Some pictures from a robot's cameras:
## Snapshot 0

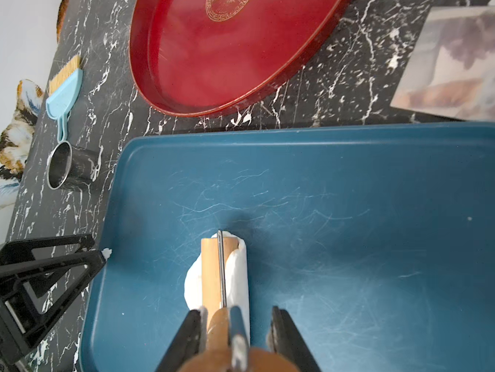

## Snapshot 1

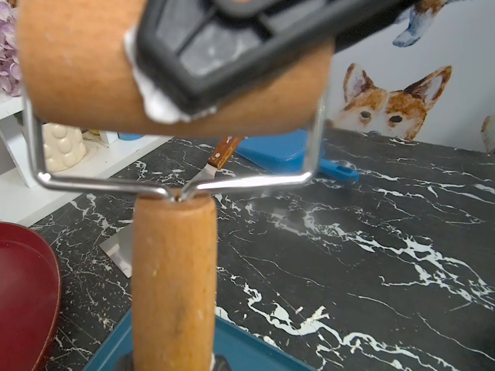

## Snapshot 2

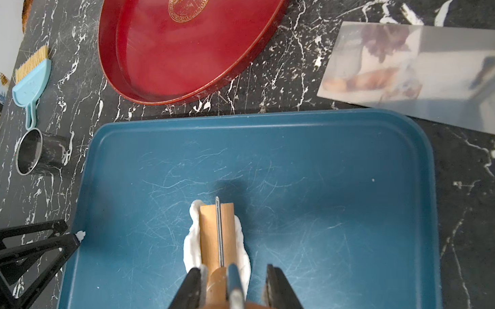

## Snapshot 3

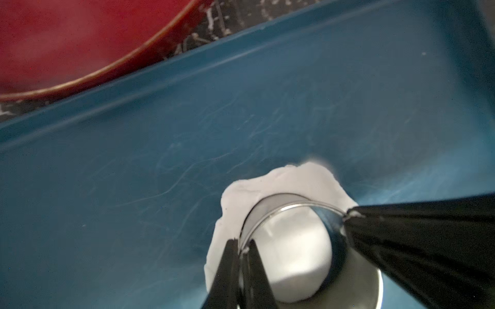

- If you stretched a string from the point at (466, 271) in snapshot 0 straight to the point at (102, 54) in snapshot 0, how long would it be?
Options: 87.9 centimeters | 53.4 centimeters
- 53.4 centimeters
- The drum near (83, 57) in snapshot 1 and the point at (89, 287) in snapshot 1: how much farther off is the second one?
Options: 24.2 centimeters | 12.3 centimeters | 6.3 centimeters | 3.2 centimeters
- 24.2 centimeters
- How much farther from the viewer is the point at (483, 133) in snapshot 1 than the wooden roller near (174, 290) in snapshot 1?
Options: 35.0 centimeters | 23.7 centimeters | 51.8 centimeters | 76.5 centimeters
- 51.8 centimeters
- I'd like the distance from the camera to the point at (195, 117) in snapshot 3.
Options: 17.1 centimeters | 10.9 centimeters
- 10.9 centimeters
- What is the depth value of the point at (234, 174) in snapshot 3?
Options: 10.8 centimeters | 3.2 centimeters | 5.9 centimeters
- 10.8 centimeters
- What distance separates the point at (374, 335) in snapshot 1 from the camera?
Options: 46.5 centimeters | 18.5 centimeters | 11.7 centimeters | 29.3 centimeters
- 29.3 centimeters
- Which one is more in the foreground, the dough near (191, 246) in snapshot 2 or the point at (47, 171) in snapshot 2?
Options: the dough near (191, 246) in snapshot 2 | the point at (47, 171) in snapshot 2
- the dough near (191, 246) in snapshot 2
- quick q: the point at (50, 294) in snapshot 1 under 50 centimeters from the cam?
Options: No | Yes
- Yes
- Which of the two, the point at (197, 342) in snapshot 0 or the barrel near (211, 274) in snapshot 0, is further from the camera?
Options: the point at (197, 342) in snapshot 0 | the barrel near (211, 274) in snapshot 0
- the barrel near (211, 274) in snapshot 0
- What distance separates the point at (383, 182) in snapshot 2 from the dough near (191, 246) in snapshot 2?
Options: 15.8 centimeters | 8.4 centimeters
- 15.8 centimeters
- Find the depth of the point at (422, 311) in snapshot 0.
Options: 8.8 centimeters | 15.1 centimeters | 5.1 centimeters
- 15.1 centimeters
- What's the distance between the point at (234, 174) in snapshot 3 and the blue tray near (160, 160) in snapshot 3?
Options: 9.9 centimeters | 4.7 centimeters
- 4.7 centimeters
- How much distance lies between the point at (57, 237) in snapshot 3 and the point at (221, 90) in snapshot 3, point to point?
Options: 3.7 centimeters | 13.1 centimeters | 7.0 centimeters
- 13.1 centimeters
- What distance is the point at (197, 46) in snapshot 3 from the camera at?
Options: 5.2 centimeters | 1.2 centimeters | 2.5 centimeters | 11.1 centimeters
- 11.1 centimeters
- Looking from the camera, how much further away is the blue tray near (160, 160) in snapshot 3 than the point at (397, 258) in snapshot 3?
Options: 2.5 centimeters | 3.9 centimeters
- 3.9 centimeters
